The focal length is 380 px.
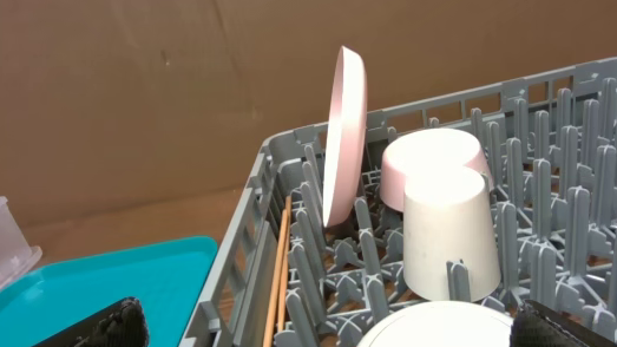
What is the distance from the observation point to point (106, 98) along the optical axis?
626mm

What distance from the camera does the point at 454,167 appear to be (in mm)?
285

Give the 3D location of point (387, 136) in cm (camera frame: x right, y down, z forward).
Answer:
(10.7, -5.0, 51.1)

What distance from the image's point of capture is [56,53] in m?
0.602

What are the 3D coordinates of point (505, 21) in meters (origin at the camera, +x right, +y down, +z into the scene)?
(0.274, -0.211, 0.518)

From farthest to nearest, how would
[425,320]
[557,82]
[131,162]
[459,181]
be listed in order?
[131,162] → [557,82] → [459,181] → [425,320]

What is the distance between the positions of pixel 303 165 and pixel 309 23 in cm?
20.7

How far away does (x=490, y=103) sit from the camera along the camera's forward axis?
0.500 meters

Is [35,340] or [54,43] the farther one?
[54,43]

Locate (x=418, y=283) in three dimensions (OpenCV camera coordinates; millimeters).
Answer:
(82, 82, 279)

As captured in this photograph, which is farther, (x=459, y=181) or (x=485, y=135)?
(x=485, y=135)

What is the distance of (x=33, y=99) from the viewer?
0.642 m

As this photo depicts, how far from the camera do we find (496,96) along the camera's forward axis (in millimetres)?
497

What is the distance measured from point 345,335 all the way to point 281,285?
88 millimetres

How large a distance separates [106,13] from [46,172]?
0.323m

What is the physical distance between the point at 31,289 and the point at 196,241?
0.238 meters

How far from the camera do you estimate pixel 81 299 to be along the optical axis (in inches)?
18.63

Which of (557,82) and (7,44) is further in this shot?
(7,44)

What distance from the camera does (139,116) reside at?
0.635 metres

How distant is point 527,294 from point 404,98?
364mm

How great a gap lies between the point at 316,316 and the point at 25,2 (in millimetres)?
611

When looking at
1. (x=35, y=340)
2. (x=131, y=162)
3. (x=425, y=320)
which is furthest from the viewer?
(x=131, y=162)

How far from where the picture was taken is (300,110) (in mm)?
605
